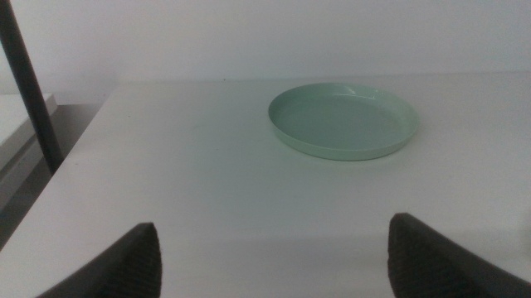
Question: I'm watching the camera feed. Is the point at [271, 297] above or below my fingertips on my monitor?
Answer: below

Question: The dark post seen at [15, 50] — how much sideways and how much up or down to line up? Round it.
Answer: left by 10 inches and up by 1 inch

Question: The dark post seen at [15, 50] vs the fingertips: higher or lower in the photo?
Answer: higher

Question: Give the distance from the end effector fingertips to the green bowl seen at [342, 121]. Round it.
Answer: roughly 16 inches

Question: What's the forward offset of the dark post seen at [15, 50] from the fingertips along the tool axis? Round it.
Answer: roughly 11 inches

